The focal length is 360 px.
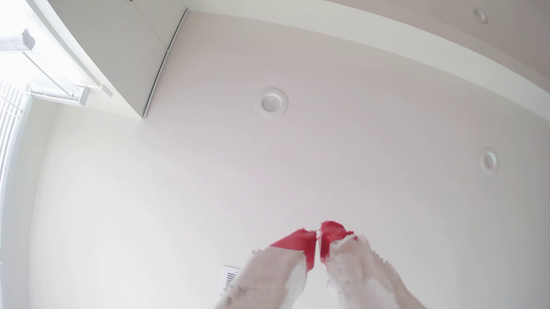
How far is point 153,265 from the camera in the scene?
973mm

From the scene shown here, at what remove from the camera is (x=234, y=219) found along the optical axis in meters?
1.009

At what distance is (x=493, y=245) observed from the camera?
1020mm

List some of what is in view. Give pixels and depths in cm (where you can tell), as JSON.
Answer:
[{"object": "plain white ceiling", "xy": [327, 163], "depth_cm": 104.8}, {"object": "air vent", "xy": [230, 278]}]

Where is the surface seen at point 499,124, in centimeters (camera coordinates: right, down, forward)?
(79.7, -14.4, 111.0)

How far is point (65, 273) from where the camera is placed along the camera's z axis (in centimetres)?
94.5

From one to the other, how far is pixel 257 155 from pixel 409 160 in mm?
471

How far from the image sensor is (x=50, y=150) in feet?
3.366

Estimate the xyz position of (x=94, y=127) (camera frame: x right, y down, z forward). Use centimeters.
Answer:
(-67.0, -11.9, 104.6)

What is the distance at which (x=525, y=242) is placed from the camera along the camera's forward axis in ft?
3.376

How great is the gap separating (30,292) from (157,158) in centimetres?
84.6

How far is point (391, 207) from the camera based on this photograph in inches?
40.62

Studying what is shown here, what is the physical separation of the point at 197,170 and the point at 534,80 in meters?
1.274

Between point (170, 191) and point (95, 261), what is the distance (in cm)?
37.9

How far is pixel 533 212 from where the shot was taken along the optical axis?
1.054 m
